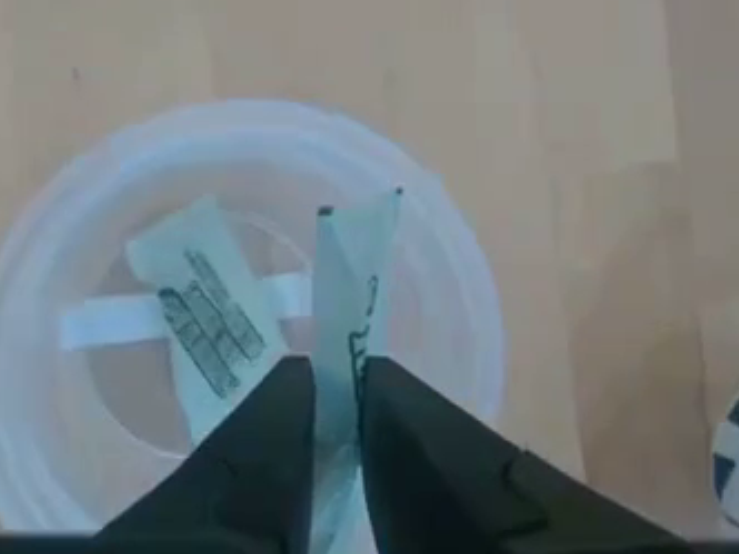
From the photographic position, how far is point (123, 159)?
0.124 m

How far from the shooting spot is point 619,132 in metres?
0.229

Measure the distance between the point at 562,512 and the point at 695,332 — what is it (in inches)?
7.77

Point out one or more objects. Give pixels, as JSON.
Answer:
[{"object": "clear plastic cup", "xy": [32, 270]}]

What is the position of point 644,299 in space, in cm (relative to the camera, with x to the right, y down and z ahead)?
(8.3, 0.7, 23.6)

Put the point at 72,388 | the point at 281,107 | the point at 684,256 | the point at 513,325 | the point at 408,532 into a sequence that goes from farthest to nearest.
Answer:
1. the point at 684,256
2. the point at 513,325
3. the point at 72,388
4. the point at 281,107
5. the point at 408,532

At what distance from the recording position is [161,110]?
177 millimetres

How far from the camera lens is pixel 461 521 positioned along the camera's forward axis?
0.223 feet

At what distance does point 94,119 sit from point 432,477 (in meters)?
0.135

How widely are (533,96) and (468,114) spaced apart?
0.022 meters

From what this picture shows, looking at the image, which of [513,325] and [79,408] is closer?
[79,408]

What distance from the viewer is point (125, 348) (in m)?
0.163

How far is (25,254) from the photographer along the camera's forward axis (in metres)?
0.119

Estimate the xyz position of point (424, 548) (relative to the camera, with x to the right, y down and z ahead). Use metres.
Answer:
(0.006, 0.029, 0.078)

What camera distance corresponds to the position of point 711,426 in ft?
0.816

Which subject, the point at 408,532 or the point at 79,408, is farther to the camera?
the point at 79,408

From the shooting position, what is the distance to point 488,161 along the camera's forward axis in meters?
0.213

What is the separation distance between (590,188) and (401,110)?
65mm
